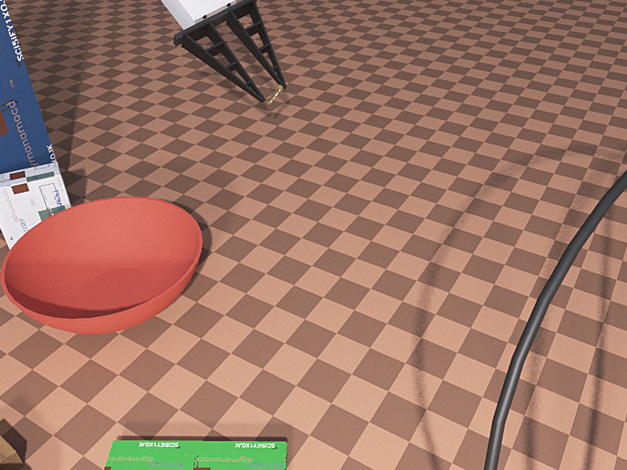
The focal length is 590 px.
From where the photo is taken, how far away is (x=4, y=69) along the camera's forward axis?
2.006 ft

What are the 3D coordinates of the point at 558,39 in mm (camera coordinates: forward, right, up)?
(1118, 465, 371)

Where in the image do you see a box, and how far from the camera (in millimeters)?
(28, 199), 606 millimeters

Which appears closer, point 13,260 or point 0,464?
point 0,464

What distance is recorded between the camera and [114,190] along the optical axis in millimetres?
728

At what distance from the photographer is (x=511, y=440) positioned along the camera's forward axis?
0.448m

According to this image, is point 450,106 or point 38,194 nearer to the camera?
point 38,194

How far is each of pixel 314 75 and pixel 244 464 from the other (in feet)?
2.374

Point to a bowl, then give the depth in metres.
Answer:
(103, 264), 0.608 metres

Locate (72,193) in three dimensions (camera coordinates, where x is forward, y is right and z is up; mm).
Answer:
(725, -297, 52)

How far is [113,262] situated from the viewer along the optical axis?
2.002 feet

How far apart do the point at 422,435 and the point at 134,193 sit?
1.494ft

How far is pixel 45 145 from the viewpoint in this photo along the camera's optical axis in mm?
684

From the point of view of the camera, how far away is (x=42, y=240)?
1.899 ft

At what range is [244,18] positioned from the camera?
4.062 ft

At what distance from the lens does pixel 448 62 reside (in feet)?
3.398

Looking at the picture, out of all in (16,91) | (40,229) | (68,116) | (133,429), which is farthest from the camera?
(68,116)

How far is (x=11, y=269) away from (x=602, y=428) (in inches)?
20.40

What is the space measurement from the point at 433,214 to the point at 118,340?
367mm
